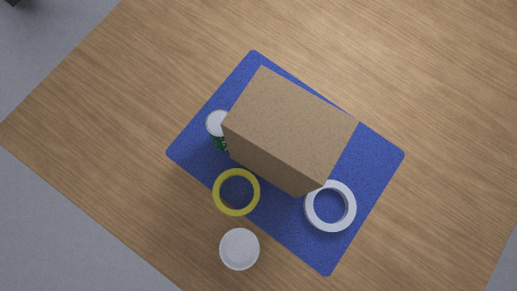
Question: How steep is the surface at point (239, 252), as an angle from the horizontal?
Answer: 0°

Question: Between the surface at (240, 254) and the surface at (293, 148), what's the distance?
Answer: 31 cm

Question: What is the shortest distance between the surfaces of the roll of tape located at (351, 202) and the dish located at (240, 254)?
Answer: 12 cm

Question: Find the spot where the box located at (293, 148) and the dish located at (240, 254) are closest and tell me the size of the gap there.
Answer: 11 cm

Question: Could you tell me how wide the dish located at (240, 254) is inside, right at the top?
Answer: 8 cm

